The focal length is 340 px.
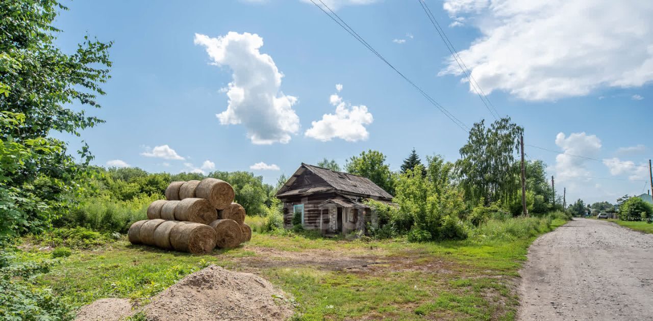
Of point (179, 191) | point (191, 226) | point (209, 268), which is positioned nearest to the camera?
point (209, 268)

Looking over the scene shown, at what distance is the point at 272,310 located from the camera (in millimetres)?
5562

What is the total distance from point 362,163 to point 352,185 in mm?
19330

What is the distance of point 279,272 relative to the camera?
28.9ft

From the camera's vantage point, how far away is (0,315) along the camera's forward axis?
14.1 ft

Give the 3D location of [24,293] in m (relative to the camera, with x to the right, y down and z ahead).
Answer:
(-4.47, 1.97, 5.04)

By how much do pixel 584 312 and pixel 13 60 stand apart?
9631 mm

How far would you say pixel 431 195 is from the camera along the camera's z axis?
57.1 feet

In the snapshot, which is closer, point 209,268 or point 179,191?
point 209,268

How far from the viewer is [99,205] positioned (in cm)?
1622

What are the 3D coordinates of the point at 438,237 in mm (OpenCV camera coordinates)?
(5510, 3786, 16672)

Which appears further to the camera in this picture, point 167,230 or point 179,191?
point 179,191

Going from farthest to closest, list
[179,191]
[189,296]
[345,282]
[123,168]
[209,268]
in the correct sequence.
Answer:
[123,168], [179,191], [345,282], [209,268], [189,296]

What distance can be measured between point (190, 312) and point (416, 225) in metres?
14.1

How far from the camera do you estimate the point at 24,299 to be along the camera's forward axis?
4.35 m

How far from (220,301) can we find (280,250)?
8.42m

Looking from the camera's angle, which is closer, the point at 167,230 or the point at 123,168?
the point at 167,230

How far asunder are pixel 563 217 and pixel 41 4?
183 feet

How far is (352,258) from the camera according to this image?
11938mm

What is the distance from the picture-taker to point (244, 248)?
542 inches

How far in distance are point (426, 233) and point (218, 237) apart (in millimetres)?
9705

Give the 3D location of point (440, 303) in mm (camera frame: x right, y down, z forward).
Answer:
(2094, 2637, 6250)

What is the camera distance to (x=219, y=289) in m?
5.63
